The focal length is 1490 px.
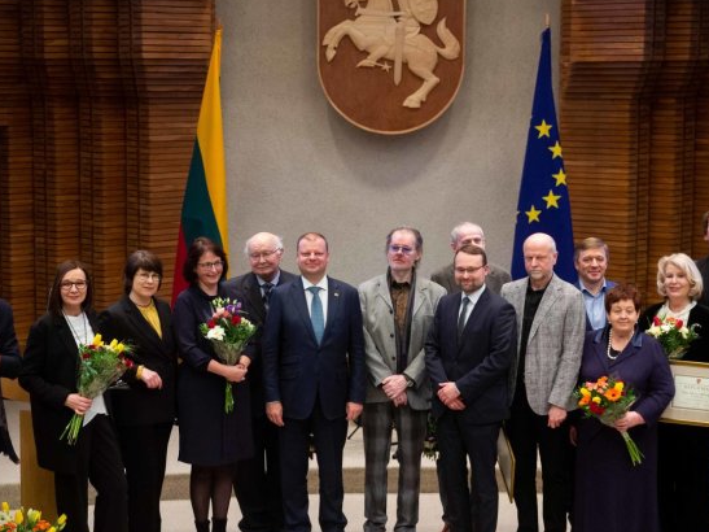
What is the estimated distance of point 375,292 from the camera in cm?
669

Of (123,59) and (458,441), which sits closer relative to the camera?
(458,441)

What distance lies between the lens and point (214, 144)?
8686mm

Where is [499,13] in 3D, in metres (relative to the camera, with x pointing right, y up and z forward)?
(0.91, 1.59, 9.41)

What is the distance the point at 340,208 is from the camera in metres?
9.63

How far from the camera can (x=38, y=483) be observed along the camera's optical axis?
641cm

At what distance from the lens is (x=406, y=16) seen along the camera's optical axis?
924 centimetres

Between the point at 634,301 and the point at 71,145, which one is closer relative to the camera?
the point at 634,301

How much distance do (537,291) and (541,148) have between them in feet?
7.18

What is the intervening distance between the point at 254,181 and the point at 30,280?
5.07 feet

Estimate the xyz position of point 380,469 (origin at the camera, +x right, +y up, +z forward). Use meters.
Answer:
(0.12, -0.92, 6.77)

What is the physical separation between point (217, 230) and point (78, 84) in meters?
1.38

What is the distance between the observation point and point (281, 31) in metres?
9.42

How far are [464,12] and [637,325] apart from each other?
333 centimetres

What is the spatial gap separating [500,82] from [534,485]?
11.8 ft

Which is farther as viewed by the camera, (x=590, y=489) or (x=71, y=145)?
(x=71, y=145)

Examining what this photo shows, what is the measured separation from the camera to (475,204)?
9625 millimetres

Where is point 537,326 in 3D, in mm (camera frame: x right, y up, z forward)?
(788, -260, 6427)

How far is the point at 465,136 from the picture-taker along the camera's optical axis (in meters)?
9.55

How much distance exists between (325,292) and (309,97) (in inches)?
123

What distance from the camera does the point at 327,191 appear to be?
31.5ft
